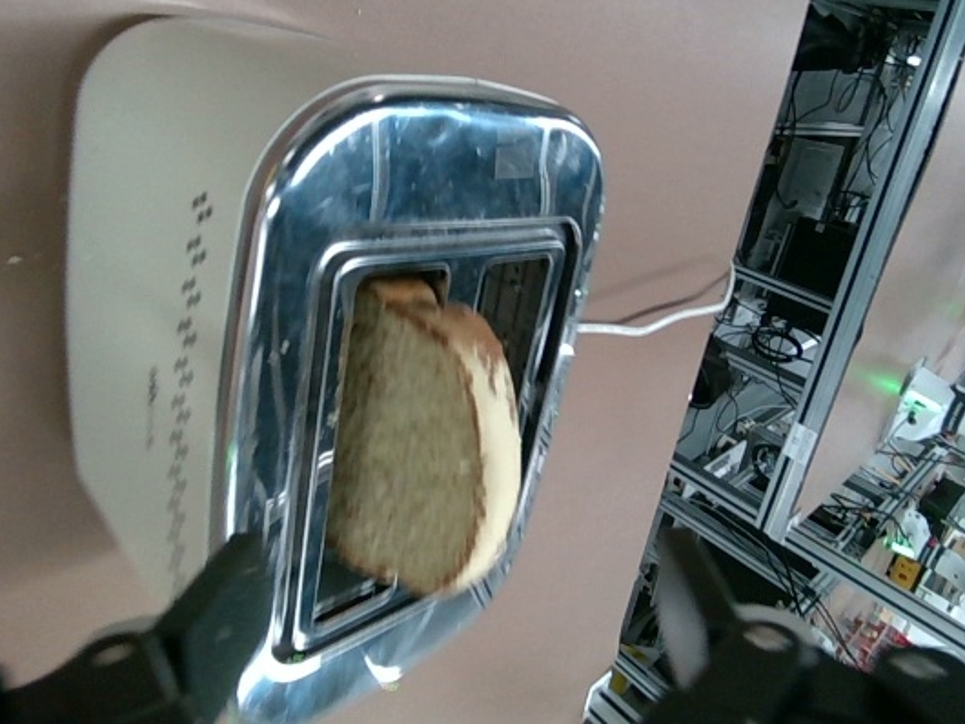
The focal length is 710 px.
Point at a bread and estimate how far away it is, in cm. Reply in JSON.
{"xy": [425, 453], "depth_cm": 21.6}
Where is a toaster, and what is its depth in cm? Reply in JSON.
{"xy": [152, 308], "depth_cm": 22.9}
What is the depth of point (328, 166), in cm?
18.5
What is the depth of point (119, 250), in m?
0.248
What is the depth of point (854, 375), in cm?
141.7
